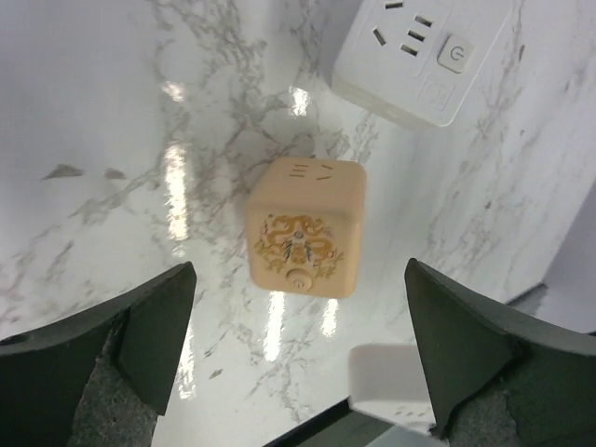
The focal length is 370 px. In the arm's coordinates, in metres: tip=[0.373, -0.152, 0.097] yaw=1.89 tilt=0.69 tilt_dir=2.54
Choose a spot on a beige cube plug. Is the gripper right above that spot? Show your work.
Beige cube plug: at (304, 207)
Spot straight below the gripper: (259, 235)
Offset right in the picture ~ 0.017 m
Offset up in the picture ~ 0.016 m
Picture right, in the arm's axes = (cos(yaw), sin(yaw)) = (cos(1.89), sin(1.89)) = (-0.314, 0.949)
Picture up, in the arm's axes = (-sin(yaw), cos(yaw)) = (-0.949, -0.314)
Move = offset right * picture right + offset up * picture up = 0.017 * (-0.314, 0.949) + 0.016 * (-0.949, -0.314) = (-0.021, 0.011) m
Target = tip + move = (0.373, -0.152) + (-0.021, 0.011) = (0.352, -0.141) m
Distance to move = sqrt((-0.021)**2 + 0.011**2) = 0.024 m
Lined up (within 0.02 m)? 0.024 >= 0.02, so no
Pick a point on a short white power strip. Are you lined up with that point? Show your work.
Short white power strip: at (413, 55)
Spot straight below the gripper: (259, 235)
Offset right in the picture ~ 0.067 m
Offset up in the picture ~ 0.077 m
Picture right, in the arm's axes = (cos(yaw), sin(yaw)) = (cos(1.89), sin(1.89)) = (-0.314, 0.949)
Picture up, in the arm's axes = (-sin(yaw), cos(yaw)) = (-0.949, -0.314)
Move = offset right * picture right + offset up * picture up = 0.067 * (-0.314, 0.949) + 0.077 * (-0.949, -0.314) = (-0.094, 0.039) m
Target = tip + move = (0.373, -0.152) + (-0.094, 0.039) = (0.279, -0.113) m
Distance to move = sqrt((-0.094)**2 + 0.039**2) = 0.102 m
Lined up (within 0.02 m)? 0.102 >= 0.02, so no
